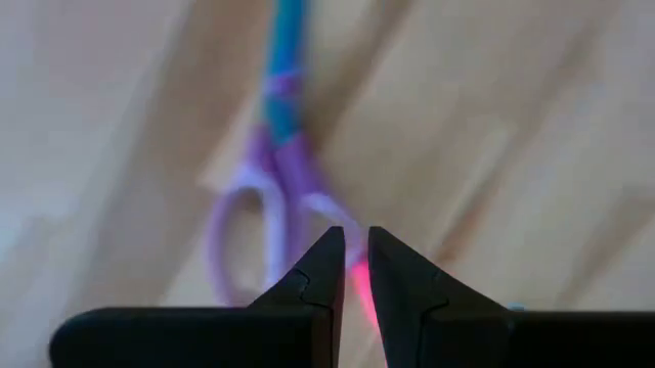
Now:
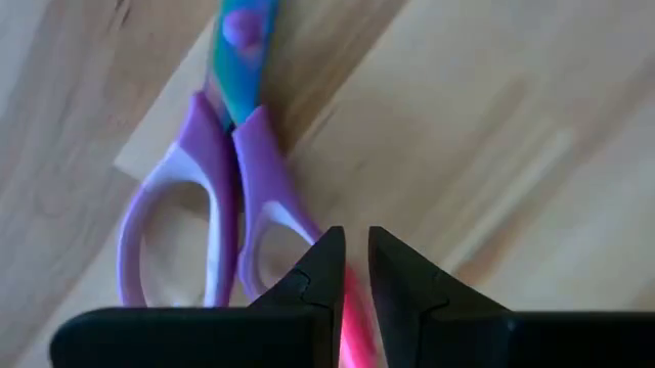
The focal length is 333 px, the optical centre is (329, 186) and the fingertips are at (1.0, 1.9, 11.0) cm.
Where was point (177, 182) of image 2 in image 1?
[245, 190]
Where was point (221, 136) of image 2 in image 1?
[271, 153]
